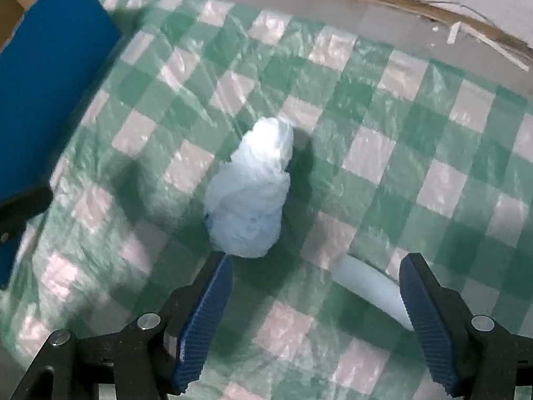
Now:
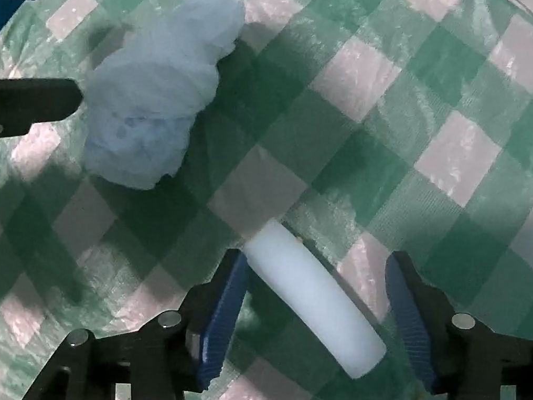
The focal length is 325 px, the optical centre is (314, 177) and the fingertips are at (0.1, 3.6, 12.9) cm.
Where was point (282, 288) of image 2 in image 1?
[361, 291]
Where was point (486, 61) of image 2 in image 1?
[448, 119]
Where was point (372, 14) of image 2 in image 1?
[369, 106]
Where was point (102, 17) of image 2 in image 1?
[166, 135]
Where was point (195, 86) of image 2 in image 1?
[282, 188]
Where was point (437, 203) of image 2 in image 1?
[434, 219]
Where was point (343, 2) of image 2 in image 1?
[348, 101]
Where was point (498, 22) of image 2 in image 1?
[452, 89]
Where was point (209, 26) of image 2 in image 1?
[278, 148]
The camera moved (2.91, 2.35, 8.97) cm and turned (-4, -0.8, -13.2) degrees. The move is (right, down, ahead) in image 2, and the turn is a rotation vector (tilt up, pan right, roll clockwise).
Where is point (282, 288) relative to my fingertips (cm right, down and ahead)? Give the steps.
Match in image 1: (361, 291)
Lens distortion: small
Corrected for the turn = (361, 291) rotated by (4, 0.8, 13.2) degrees = (340, 274)
Parallax in x = 340 - 282 = 58 px
Pixels from centre = 340 - 314 = 26 px
Depth = (focal length * move right - pixels from centre * move ahead) / parallax = (325 * 2.91 - 26 * 8.97) / 58 = (945.75 - 233.22) / 58 = 712.53 / 58 = 12.3 cm
Right of the camera: about -1.3 cm
Down from the camera: about 4.4 cm
Offset = (right, down, depth) - fingertips = (-1.3, 4.4, 12.3) - (0.1, 3.6, 12.9) = (-1.4, 0.8, -0.6) cm
If I closed now, would that point be between the fingertips? yes
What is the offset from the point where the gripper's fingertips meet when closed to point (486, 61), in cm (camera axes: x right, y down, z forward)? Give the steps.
Match in image 1: (448, 119)
Lens distortion: too large to triangulate
Depth by eye: about 14.0 cm
Right of the camera: about 8.7 cm
Down from the camera: about -5.9 cm
Offset = (right, down, depth) - fingertips = (8.7, -5.9, 14.0) - (0.1, 3.6, 12.9) = (8.6, -9.5, 1.1) cm
If I closed now, would that point be between the fingertips? no
